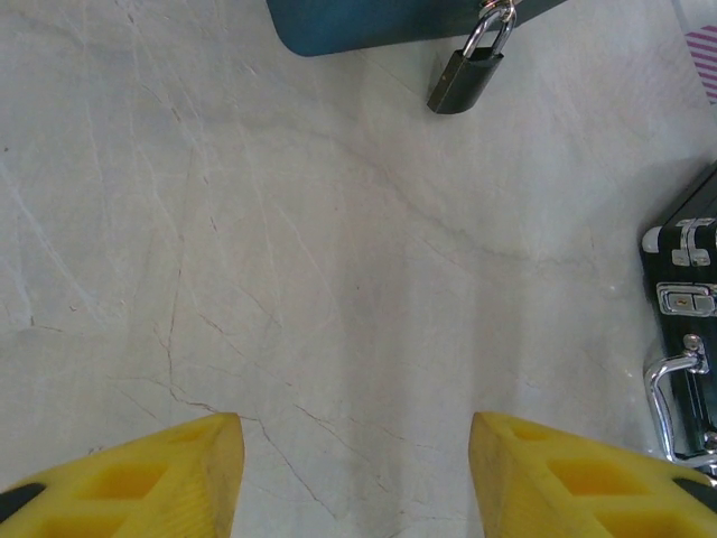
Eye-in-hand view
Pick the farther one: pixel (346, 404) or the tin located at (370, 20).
Pixel (346, 404).
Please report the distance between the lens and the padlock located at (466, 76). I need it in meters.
Roughly 0.199 meters.
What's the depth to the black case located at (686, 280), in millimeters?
Roughly 322 millimeters.
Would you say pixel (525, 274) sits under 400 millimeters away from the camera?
Yes.
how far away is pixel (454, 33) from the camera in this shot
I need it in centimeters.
Roughly 22.1 centimeters.
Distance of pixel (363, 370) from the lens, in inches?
Roughly 7.7 inches.
